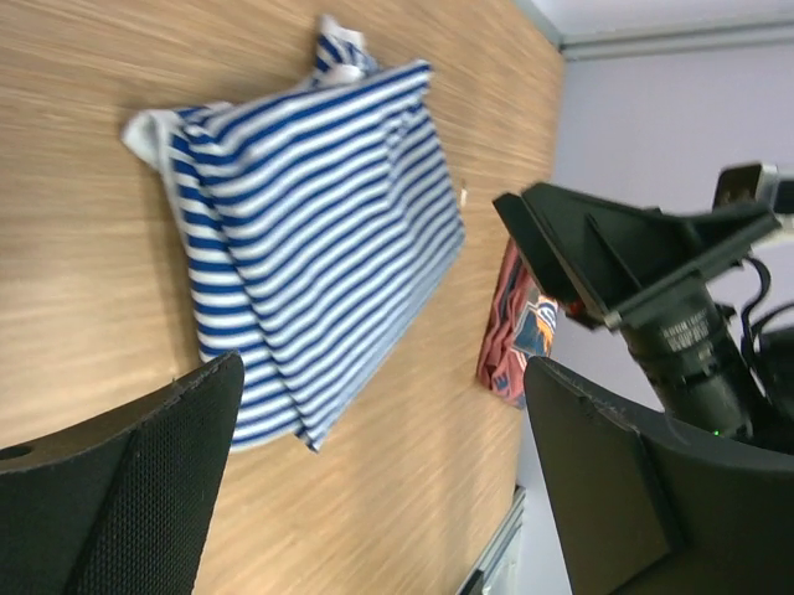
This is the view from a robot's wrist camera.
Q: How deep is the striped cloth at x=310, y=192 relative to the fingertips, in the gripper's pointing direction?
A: That'd be 10.7 cm.
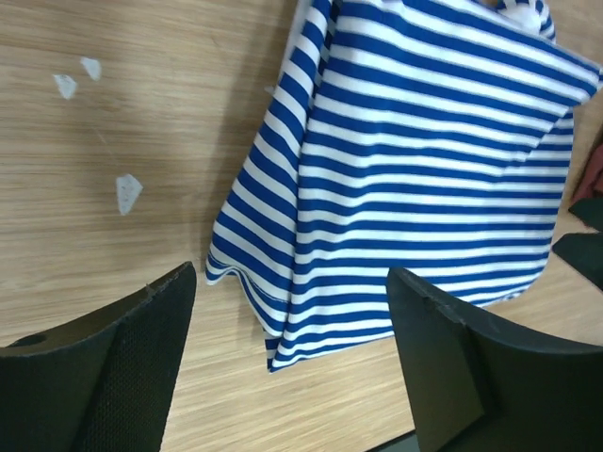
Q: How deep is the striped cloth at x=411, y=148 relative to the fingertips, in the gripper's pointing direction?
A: That'd be 5.6 cm.
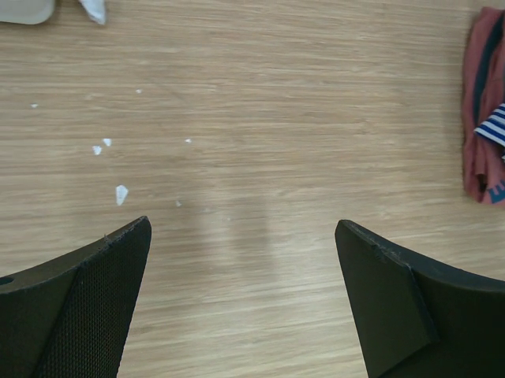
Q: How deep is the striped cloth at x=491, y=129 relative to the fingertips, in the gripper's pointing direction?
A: That'd be 16.1 cm.
